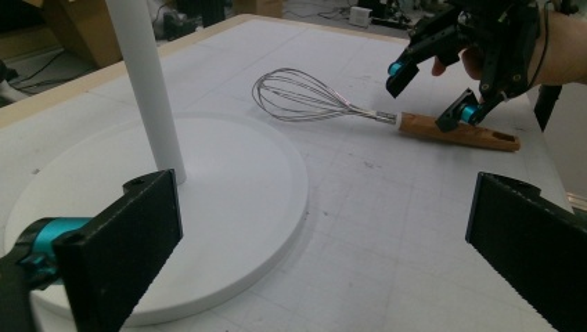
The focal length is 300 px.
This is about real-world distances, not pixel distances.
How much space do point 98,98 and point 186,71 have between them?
0.118m

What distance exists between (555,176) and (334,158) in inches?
8.06

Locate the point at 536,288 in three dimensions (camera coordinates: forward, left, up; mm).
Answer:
(67, -55, -28)

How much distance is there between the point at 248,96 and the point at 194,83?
0.078 metres

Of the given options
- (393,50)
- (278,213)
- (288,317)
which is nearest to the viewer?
(288,317)

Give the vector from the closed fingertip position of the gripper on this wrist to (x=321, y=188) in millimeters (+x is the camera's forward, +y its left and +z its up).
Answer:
(134, -13, -11)

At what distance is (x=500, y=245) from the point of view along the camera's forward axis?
0.256ft

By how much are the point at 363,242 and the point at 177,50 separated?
433 mm

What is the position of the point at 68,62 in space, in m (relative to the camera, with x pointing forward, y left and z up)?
(1.939, 1.466, 0.673)

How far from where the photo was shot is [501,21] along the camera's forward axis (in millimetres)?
254

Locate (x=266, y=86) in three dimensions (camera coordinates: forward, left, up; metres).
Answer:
(0.391, 0.035, 0.104)

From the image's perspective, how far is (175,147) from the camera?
0.692ft

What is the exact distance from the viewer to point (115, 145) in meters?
0.261

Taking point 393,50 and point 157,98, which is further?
point 393,50

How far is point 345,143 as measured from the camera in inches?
11.81

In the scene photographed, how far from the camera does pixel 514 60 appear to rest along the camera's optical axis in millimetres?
247

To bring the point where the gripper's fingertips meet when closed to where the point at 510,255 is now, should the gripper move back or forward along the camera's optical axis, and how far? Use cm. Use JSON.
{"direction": "back", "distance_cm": 3.9}

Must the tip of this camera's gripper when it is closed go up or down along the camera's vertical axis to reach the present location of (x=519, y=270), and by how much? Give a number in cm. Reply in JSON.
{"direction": "down", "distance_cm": 1.8}

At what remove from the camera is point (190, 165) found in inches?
9.68

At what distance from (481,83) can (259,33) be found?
1.395 ft

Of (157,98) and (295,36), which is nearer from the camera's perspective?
(157,98)

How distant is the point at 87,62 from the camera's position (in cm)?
193.1

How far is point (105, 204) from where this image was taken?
0.208m

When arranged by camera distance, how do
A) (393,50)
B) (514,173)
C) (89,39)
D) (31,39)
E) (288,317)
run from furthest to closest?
(31,39)
(89,39)
(393,50)
(514,173)
(288,317)

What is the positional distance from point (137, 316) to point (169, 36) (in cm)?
242.4

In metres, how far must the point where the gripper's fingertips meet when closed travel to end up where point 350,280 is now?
0.098

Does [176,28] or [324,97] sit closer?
[324,97]
